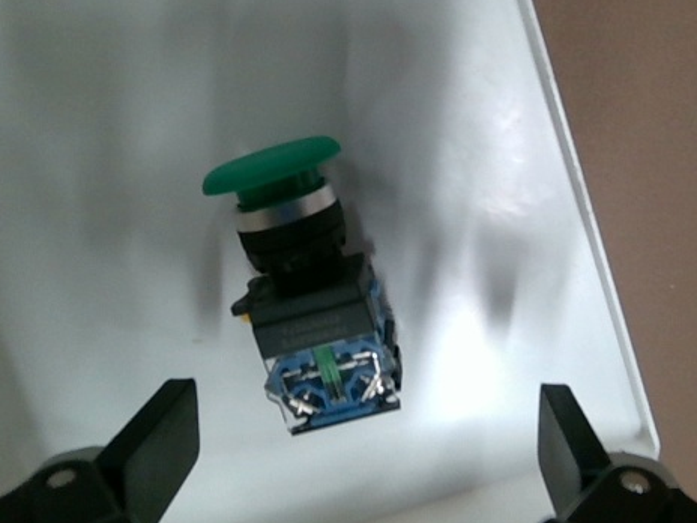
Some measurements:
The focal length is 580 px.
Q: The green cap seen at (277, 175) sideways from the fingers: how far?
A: Left by 2.5 centimetres.
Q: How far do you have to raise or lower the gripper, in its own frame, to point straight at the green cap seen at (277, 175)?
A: Up by 6.3 centimetres.
